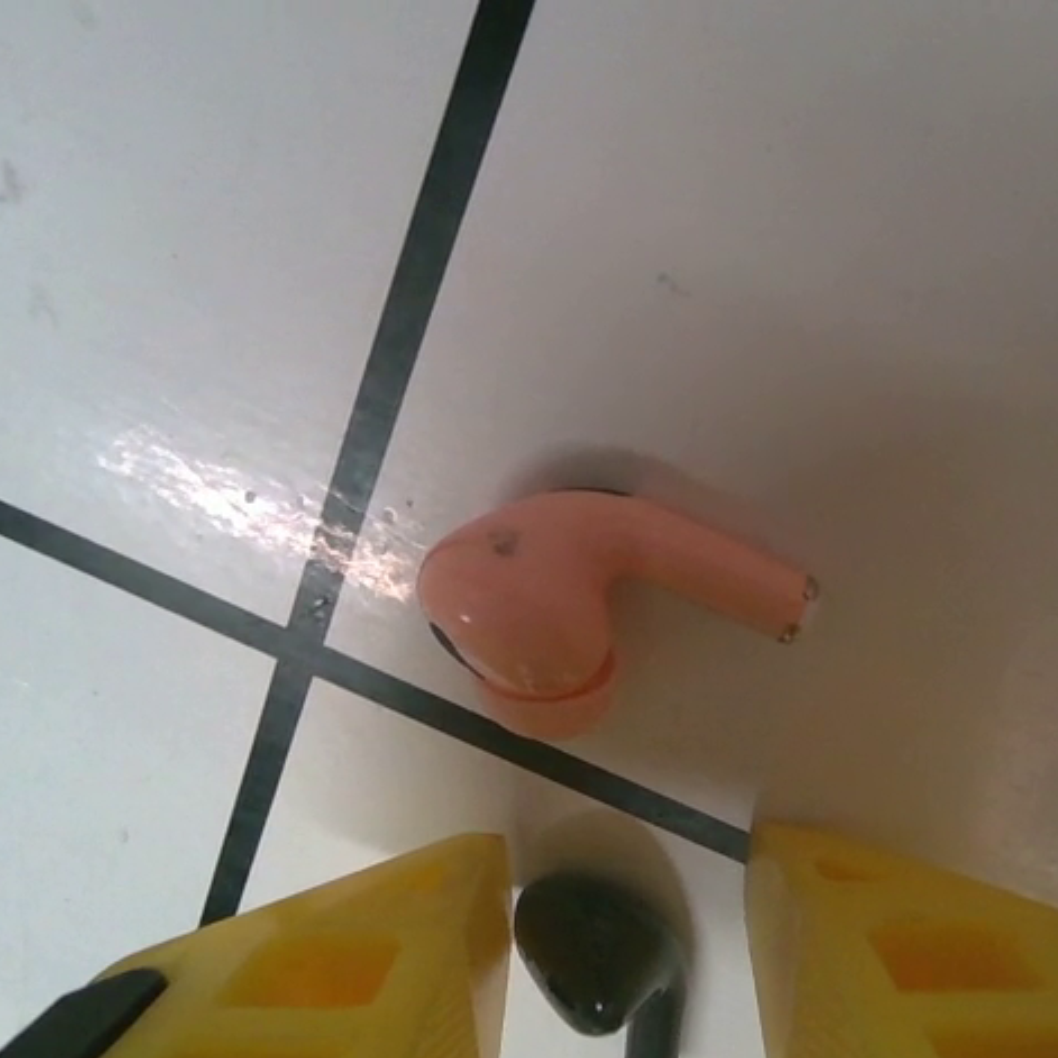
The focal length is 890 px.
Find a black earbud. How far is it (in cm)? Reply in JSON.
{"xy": [596, 949], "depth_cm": 8.9}
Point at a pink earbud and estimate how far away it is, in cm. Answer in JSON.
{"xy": [515, 585], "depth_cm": 6.9}
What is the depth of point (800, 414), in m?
0.07
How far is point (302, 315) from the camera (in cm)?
7.5
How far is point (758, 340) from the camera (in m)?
0.07
